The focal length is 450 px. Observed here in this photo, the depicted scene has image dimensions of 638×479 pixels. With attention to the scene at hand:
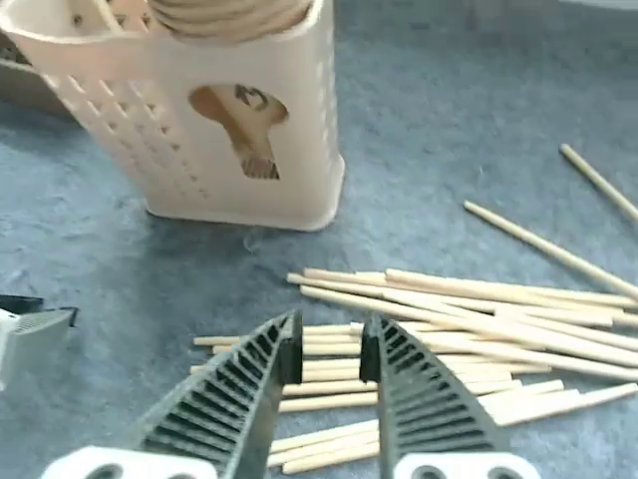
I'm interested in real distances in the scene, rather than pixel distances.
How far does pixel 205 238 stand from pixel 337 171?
0.103 m

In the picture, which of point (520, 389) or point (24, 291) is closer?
point (520, 389)

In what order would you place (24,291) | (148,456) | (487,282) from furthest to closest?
(24,291), (487,282), (148,456)

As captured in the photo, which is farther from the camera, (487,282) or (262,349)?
(487,282)

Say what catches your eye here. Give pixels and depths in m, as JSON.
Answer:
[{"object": "cream perforated basket", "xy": [214, 129], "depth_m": 0.226}]

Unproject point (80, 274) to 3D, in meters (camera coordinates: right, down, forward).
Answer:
(-0.171, 0.024, 0.309)

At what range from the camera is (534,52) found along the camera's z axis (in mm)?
378

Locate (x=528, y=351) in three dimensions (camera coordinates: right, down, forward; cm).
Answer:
(11.1, 6.2, 25.3)

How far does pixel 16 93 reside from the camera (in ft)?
1.216

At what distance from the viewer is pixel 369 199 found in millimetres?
320

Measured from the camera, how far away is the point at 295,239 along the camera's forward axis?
0.308m

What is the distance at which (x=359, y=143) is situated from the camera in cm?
34.6

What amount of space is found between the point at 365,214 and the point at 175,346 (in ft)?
0.493

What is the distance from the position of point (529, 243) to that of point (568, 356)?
0.073m

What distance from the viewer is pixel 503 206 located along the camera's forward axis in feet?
1.005

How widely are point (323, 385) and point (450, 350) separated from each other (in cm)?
7.5

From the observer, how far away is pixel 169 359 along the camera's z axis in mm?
274

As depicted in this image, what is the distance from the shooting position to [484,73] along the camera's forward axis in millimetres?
372
